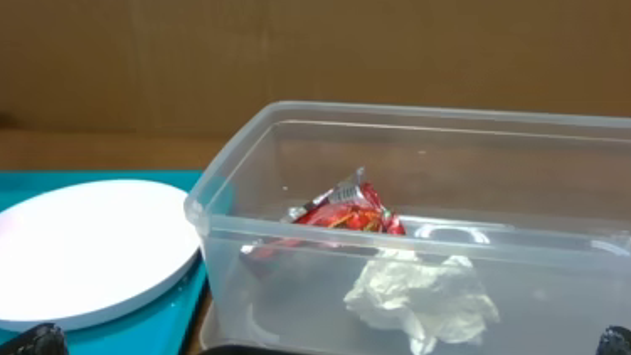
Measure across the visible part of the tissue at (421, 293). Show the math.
True size ~ 7.6 cm
Edge pixels: (372, 260), (482, 336)
Size in pixels = sqrt((482 - 372)**2 + (336 - 260)**2) = 134 px
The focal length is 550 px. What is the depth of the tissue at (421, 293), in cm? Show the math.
Distance = focal length * true size / size in pixels = 550 * 7.6 / 134 = 31.2 cm
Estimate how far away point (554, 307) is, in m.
0.279
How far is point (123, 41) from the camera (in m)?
0.625
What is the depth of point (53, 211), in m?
0.473
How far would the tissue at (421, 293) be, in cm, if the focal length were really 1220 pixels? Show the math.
Distance = focal length * true size / size in pixels = 1220 * 7.6 / 134 = 69.2 cm
